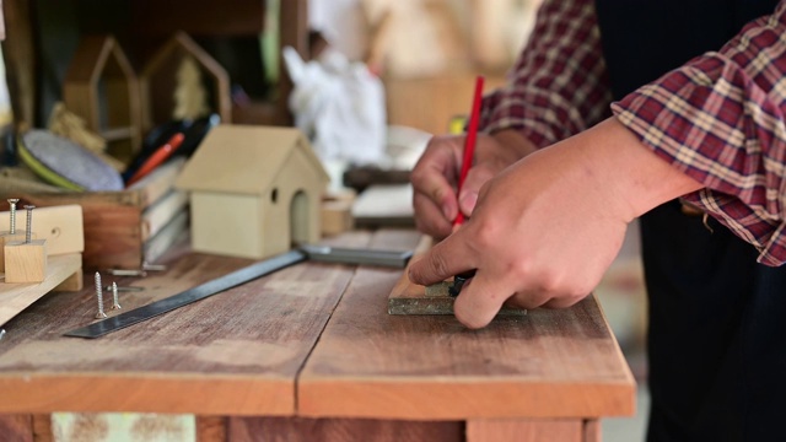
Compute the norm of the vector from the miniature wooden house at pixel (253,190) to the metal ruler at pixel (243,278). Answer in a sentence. The distance from the miniature wooden house at pixel (253,190) to the metal ruler at pixel (243,278) is 113 millimeters.
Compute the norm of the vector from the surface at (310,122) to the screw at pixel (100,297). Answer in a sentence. The distance from the surface at (310,122) to the screw at pixel (100,297) is 812 millimeters.
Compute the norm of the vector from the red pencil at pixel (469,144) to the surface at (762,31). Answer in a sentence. The distance from the red pencil at pixel (469,144) to the surface at (762,31) is 323 millimeters.
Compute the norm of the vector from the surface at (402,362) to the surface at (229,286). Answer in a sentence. The distance from the surface at (402,362) to the surface at (229,286) is 228 millimeters.
